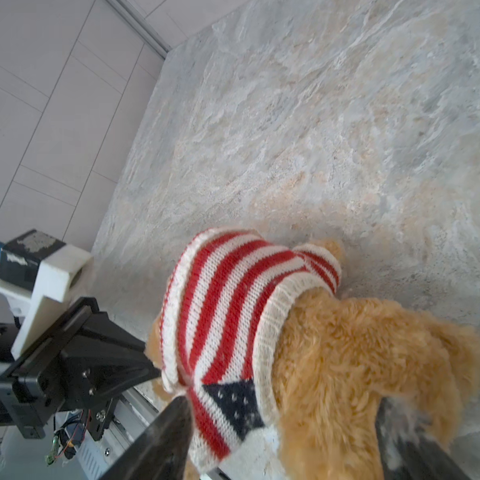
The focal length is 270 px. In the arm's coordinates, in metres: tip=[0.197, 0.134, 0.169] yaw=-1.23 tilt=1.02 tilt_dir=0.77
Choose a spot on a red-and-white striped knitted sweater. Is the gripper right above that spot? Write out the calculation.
Red-and-white striped knitted sweater: at (240, 279)
Spot straight below the gripper: (329, 405)
Gap right in the picture: about -0.040 m
Gap up in the picture: about 0.061 m
Picture right, in the arm's axes = (cos(yaw), sin(yaw)) = (cos(-1.23), sin(-1.23)) = (0.334, -0.942)
Picture up, in the arm's axes = (-sin(yaw), cos(yaw)) = (0.942, 0.334)
Move = gap right * picture right + gap up * picture up = -0.040 * (0.334, -0.942) + 0.061 * (0.942, 0.334) = (0.044, 0.058) m
Goal = tip + move = (0.197, 0.134) + (0.044, 0.058) = (0.241, 0.192) m
Length of the move = sqrt(0.044^2 + 0.058^2) = 0.073 m
Lined up (within 0.02 m)? 0.073 >= 0.02, so no
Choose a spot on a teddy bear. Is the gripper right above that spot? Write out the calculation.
Teddy bear: at (288, 357)
Spot straight below the gripper: (329, 405)
Gap right in the picture: about -0.020 m
Gap up in the picture: about 0.021 m
Picture right, in the arm's axes = (cos(yaw), sin(yaw)) = (cos(-1.23), sin(-1.23)) = (0.334, -0.942)
Picture up, in the arm's axes = (-sin(yaw), cos(yaw)) = (0.942, 0.334)
Move = gap right * picture right + gap up * picture up = -0.020 * (0.334, -0.942) + 0.021 * (0.942, 0.334) = (0.013, 0.026) m
Goal = tip + move = (0.197, 0.134) + (0.013, 0.026) = (0.210, 0.160) m
Length of the move = sqrt(0.013^2 + 0.026^2) = 0.029 m
Lined up (within 0.02 m)? 0.029 >= 0.02, so no
